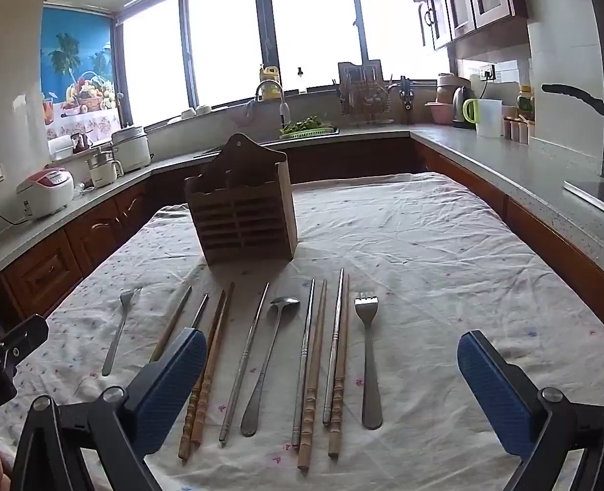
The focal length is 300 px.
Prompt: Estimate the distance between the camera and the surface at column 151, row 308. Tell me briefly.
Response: Estimated at 372 mm.

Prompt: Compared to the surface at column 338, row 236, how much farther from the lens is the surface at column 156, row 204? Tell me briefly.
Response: I'd say 1124 mm.

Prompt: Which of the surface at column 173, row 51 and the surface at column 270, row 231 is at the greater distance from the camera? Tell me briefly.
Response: Probably the surface at column 173, row 51.

